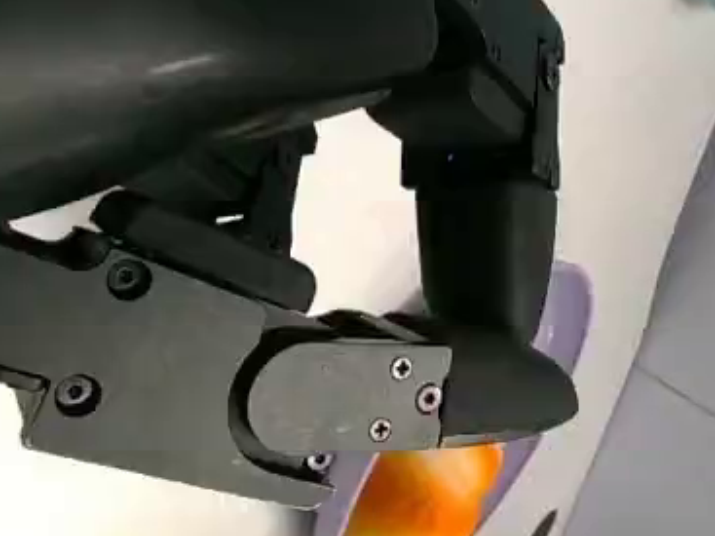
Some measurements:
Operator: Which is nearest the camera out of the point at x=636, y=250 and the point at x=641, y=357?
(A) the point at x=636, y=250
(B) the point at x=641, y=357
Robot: (A)
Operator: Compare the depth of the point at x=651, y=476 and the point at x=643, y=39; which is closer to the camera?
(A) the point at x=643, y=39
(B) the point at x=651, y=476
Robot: (A)
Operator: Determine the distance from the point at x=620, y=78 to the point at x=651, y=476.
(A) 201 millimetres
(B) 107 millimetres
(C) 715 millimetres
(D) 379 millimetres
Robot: (D)
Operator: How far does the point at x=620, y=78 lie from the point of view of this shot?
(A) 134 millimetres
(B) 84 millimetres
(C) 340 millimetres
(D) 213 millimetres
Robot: (C)
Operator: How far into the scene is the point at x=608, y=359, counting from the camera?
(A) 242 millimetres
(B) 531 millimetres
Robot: (B)
